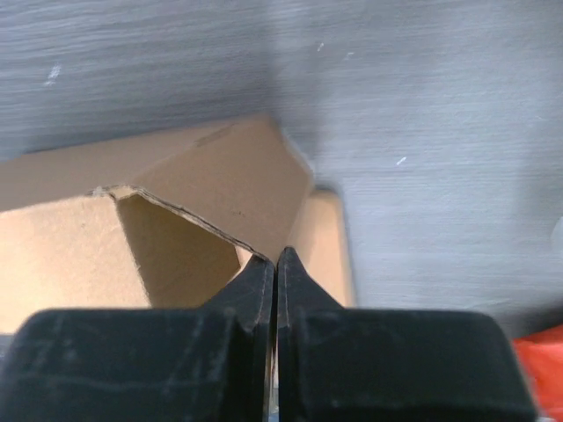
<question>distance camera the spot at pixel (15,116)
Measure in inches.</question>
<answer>12.8 in.</answer>
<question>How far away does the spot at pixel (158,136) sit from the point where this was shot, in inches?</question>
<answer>11.3 in.</answer>
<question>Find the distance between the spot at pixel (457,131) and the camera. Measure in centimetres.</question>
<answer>26.0 cm.</answer>
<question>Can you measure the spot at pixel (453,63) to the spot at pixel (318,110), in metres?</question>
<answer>0.100 m.</answer>
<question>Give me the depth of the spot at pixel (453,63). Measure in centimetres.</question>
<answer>24.1 cm.</answer>
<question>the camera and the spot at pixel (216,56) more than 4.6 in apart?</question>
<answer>Yep.</answer>
